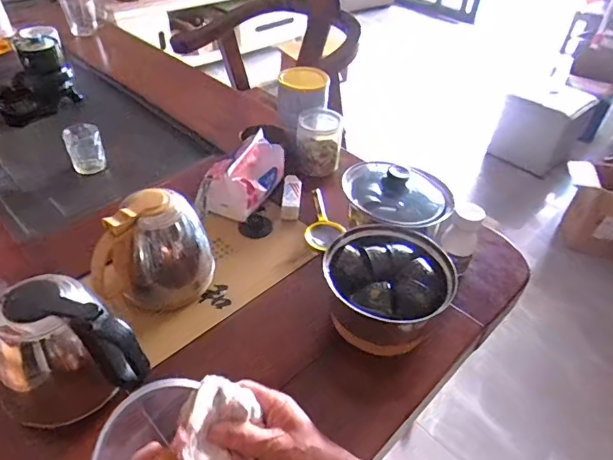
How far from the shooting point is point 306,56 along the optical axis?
1666 millimetres

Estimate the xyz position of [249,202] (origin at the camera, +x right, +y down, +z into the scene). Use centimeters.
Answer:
(-9.3, -4.5, 73.6)

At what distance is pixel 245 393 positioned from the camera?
17.32 inches

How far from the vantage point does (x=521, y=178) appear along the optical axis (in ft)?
8.00

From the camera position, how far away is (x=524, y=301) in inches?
70.25

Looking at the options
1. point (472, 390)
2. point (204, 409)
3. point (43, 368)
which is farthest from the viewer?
point (472, 390)

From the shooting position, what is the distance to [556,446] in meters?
1.26

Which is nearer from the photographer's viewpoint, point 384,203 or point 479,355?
point 384,203

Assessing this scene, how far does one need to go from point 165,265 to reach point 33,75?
681mm

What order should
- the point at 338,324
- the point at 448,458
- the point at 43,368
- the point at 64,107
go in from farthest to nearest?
1. the point at 448,458
2. the point at 64,107
3. the point at 338,324
4. the point at 43,368

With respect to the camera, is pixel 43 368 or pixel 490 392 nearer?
pixel 43 368

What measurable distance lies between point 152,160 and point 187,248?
44.9cm

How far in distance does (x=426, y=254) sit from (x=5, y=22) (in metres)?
1.43

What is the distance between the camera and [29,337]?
17.31 inches

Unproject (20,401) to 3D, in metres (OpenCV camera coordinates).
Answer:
(-0.319, 0.191, 0.503)

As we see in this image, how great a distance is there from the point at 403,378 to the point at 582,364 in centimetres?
106.9

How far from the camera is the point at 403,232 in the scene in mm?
621

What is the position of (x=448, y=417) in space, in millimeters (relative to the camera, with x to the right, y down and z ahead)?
(392, 517, 1250)

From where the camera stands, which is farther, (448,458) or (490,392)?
(490,392)

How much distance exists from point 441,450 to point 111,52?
1491 millimetres

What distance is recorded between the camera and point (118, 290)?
59.1 cm

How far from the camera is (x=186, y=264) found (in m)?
0.62

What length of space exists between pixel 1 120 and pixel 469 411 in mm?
1382
